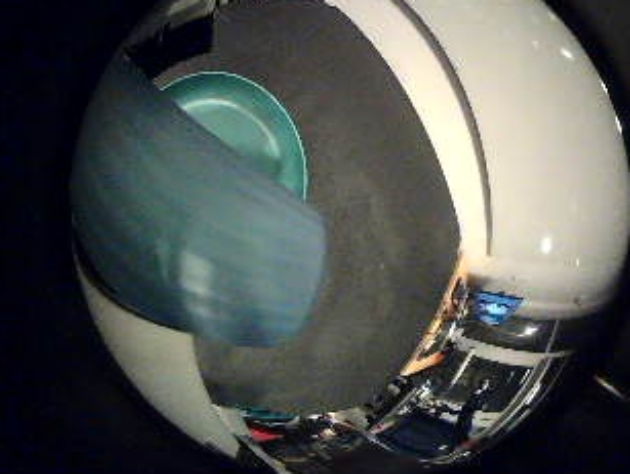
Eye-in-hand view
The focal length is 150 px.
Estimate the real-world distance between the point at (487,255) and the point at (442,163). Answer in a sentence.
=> Taking depth into account, the point at (487,255) and the point at (442,163) are 69.4 cm apart.
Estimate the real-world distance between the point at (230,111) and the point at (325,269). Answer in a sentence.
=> Taking depth into account, the point at (230,111) and the point at (325,269) are 25.5 cm apart.
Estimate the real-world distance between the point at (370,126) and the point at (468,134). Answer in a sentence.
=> Taking depth into account, the point at (370,126) and the point at (468,134) are 34.7 cm apart.
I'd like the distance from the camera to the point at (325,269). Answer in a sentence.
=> The distance from the camera to the point at (325,269) comes out to 23.9 cm.
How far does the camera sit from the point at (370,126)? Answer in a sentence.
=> The estimated depth of the point at (370,126) from the camera is 23.5 cm.
